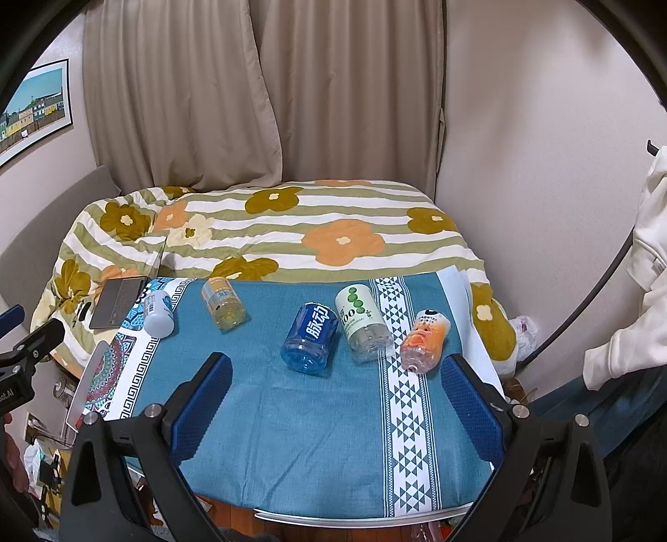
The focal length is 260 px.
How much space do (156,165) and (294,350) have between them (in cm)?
160.4

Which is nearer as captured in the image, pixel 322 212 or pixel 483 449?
pixel 483 449

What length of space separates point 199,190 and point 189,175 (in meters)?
0.129

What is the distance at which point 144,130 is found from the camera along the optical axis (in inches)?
39.87

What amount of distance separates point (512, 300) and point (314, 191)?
990mm

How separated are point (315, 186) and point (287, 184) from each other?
15.9cm

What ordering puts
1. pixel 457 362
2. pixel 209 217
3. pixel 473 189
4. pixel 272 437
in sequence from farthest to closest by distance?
pixel 209 217 → pixel 473 189 → pixel 272 437 → pixel 457 362

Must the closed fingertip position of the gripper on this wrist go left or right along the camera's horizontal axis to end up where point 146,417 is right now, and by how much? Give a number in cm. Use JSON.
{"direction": "left", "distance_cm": 6.2}

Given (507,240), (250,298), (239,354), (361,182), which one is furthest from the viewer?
(361,182)

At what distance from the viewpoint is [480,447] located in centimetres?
6.7

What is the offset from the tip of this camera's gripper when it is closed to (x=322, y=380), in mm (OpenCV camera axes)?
(-18, 102, 220)

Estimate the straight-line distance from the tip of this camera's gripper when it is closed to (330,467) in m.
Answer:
0.228

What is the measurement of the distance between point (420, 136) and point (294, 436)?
1525mm

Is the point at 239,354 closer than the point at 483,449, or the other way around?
the point at 483,449

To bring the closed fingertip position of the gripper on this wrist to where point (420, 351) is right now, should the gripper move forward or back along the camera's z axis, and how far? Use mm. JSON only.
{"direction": "forward", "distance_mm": 190}

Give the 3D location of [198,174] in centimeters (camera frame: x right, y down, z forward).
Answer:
(-87.2, -70.6, 137.4)

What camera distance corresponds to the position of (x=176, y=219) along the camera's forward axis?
1.084 m

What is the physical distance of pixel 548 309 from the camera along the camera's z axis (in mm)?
597

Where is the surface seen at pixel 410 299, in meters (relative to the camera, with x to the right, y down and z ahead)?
(0.141, 0.030, 0.459)

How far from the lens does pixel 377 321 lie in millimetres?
350

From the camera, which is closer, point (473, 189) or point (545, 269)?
point (545, 269)

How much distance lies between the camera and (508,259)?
0.806m

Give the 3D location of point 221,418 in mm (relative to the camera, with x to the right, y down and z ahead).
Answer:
(-157, 189, 299)

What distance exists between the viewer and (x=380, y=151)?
1.330 m

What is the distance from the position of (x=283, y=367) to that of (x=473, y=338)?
0.284 metres

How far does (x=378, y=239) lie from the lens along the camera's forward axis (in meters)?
0.911

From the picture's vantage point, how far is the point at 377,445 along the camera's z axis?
0.277m
